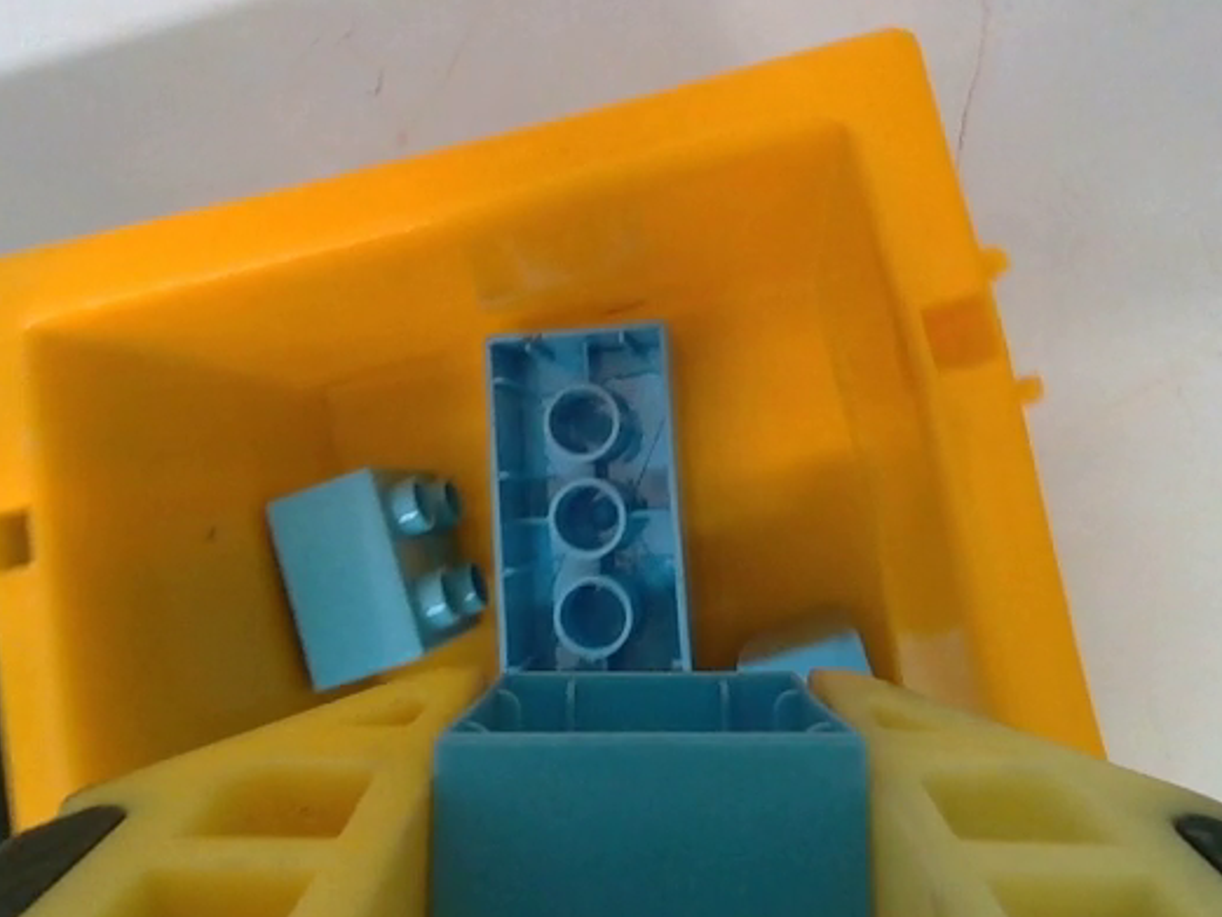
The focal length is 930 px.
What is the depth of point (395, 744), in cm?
7.4
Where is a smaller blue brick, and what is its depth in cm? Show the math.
Location: (371, 573)
Edges: (351, 475), (405, 662)
Apparent span = √((405 - 351)² + (662 - 475)²) = 195 px
Real span ≈ 3.1 cm
Depth = focal length × real span / apparent span = 930 × 3.1 / 195 = 14.8 cm
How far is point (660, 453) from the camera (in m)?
0.160
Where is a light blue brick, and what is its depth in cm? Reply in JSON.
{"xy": [653, 833], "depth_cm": 6.6}
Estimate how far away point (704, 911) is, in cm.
6.6
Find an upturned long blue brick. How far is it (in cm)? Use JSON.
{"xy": [585, 503], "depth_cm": 16.0}
